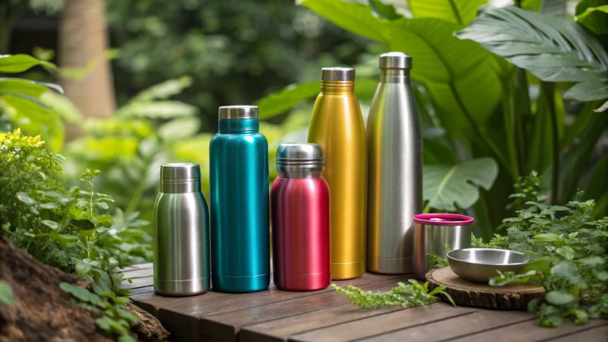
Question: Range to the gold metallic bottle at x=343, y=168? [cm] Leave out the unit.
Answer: 124.0

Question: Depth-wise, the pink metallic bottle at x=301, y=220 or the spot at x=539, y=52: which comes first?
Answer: pink metallic bottle at x=301, y=220

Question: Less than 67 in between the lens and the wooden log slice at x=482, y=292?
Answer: Yes.

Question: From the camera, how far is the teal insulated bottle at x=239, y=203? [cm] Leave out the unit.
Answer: 118.4

